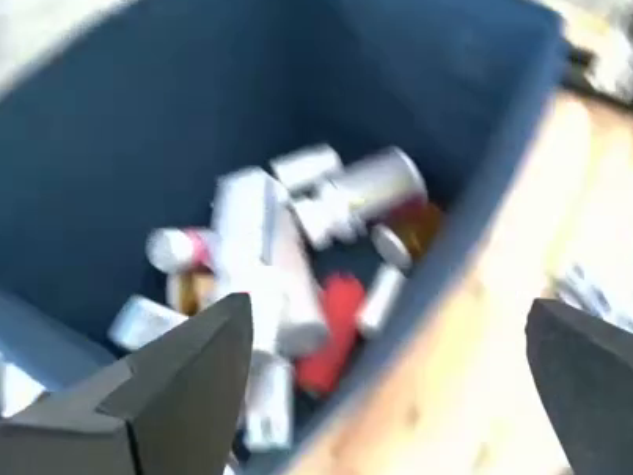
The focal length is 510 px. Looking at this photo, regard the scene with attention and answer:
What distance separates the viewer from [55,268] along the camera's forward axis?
1.322 feet

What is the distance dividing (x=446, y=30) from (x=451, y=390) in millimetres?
319

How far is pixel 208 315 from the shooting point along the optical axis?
9.5cm

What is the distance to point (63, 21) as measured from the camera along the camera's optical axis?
7.135 feet

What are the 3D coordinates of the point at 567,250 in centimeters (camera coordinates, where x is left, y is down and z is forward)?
(-27.1, 1.4, 53.2)

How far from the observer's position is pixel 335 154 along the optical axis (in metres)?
0.570

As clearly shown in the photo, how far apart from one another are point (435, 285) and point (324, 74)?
34.0 cm

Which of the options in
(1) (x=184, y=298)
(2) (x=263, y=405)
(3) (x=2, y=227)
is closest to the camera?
(3) (x=2, y=227)

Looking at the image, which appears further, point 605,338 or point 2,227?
point 2,227

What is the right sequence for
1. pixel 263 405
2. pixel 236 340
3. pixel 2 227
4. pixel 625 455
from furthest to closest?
pixel 263 405
pixel 2 227
pixel 236 340
pixel 625 455

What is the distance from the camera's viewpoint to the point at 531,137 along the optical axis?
1.032 ft

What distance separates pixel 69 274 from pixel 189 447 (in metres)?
0.386

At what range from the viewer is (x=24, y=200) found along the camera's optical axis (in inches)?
14.29

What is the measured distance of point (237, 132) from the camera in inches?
20.33

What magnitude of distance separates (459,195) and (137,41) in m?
0.337

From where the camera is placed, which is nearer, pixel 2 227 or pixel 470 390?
pixel 2 227

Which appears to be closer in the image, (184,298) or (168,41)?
(168,41)

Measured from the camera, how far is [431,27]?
42.2 centimetres

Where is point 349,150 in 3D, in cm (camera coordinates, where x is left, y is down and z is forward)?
(-3.9, -10.3, 59.6)

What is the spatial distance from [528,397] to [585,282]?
12.5cm

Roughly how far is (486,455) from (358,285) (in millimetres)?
186

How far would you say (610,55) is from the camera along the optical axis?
0.663 metres

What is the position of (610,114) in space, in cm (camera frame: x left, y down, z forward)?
(-38.0, -15.9, 63.1)
